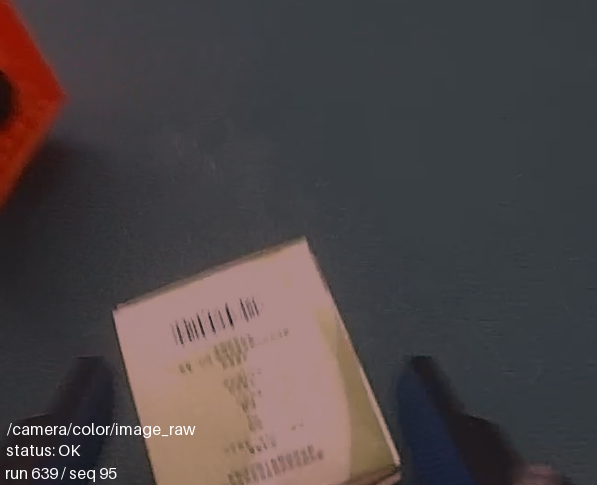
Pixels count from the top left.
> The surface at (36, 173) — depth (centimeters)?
19.3 centimeters
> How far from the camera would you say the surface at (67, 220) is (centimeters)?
18.2 centimeters
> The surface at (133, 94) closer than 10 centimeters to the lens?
no
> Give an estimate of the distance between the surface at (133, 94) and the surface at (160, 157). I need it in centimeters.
3.5 centimeters
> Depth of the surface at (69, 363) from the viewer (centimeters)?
15.9 centimeters
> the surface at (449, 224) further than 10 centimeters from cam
yes
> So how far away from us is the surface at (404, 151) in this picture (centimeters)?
18.0 centimeters
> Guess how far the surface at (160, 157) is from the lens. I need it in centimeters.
18.9 centimeters
